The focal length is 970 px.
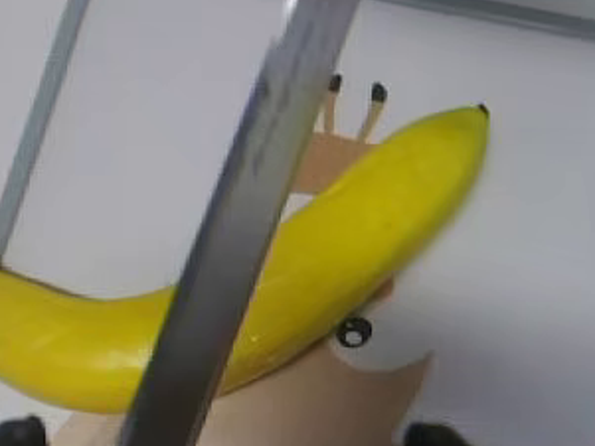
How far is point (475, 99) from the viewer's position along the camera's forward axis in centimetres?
33.3

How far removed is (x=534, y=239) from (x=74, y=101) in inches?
6.36

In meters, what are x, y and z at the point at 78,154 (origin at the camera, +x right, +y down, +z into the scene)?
(-0.076, -0.024, 0.330)

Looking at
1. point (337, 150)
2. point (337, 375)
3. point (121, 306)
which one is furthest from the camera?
point (337, 150)

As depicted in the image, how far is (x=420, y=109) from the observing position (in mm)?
331

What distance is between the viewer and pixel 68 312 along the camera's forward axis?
28.3 centimetres

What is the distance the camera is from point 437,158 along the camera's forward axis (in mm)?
293

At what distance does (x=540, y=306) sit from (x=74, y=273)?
0.150 m

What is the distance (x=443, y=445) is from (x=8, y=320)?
0.200 metres

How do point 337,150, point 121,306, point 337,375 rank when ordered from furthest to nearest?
point 337,150, point 337,375, point 121,306

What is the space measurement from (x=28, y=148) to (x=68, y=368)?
90 millimetres

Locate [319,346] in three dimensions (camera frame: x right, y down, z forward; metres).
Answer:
(0.007, 0.039, 0.307)

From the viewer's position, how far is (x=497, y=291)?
313 millimetres

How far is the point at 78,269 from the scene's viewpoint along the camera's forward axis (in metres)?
0.318

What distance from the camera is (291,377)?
0.305 m

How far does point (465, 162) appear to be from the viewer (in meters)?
0.294

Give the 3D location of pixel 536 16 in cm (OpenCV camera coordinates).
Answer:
(8.0, -7.0, 34.1)

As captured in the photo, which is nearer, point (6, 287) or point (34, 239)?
point (6, 287)

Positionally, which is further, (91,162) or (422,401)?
(91,162)

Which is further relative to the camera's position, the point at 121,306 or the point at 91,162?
the point at 91,162

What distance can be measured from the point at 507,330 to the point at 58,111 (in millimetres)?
167

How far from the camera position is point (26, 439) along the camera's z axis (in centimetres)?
10.9

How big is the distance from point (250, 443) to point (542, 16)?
174 millimetres
